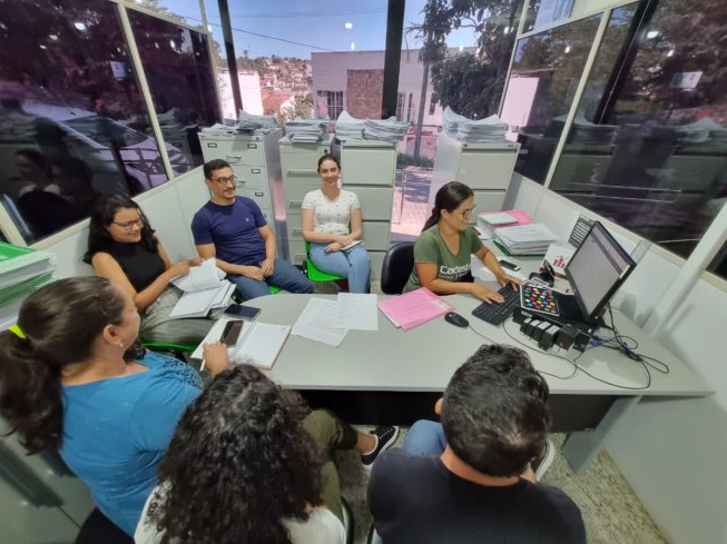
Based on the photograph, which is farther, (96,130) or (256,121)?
(256,121)

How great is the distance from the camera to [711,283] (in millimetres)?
1248

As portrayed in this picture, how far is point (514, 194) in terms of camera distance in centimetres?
283

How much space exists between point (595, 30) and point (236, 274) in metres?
2.78

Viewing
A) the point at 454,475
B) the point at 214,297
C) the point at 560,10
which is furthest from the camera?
the point at 560,10

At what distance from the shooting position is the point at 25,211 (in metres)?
1.31

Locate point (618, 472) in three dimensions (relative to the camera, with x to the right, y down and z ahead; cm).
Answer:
(131, 103, 160)

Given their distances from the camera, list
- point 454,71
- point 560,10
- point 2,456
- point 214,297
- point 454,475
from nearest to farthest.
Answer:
point 454,475
point 2,456
point 214,297
point 560,10
point 454,71

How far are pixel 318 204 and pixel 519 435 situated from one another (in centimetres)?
218

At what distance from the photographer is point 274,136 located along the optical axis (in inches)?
112

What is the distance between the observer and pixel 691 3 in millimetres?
1467

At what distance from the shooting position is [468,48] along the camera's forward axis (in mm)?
2781

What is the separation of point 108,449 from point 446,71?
135 inches

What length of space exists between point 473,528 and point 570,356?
3.02 feet

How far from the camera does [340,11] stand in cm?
264

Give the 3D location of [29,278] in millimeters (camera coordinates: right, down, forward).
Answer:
(-1215, 25, 1079)

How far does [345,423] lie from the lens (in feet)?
4.65

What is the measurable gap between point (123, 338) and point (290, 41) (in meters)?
2.92

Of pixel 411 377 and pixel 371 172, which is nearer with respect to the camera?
pixel 411 377

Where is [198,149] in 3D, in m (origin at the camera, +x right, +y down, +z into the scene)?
(-1.48, -1.09, 2.72)

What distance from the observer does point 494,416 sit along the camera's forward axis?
26.4 inches

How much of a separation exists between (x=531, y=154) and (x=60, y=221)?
10.5 ft

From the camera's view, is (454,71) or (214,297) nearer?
(214,297)
